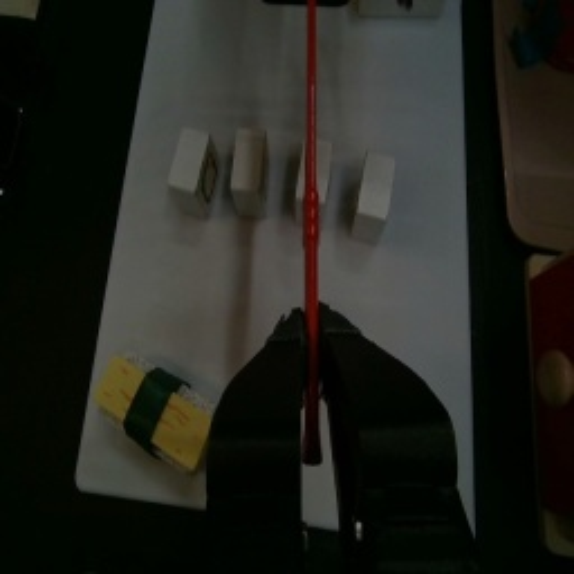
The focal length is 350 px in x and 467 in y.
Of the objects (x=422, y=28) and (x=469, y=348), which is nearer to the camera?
(x=469, y=348)

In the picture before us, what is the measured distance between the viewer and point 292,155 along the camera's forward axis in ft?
0.937

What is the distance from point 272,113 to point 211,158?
0.064m

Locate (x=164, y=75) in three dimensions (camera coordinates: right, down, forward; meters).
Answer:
(-0.107, -0.141, 0.308)

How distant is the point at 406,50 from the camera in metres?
0.302

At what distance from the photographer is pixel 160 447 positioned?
21.1 cm

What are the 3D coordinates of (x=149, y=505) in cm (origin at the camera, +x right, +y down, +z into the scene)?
(-9.2, 10.9, 23.2)

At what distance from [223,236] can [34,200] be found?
0.161 m

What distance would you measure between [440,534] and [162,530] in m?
0.215

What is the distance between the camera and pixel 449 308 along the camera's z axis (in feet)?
0.835

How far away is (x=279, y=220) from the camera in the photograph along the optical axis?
10.80 inches

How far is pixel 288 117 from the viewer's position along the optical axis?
29.3 centimetres

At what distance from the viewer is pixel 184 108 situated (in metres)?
0.300

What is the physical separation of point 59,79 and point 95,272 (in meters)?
0.149

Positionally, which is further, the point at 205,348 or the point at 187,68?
the point at 187,68

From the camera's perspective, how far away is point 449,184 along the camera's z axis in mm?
275

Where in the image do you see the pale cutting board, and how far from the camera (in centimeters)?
(227, 294), 26.3 centimeters

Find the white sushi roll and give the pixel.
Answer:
(301, 184)

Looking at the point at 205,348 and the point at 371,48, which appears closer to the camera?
the point at 205,348
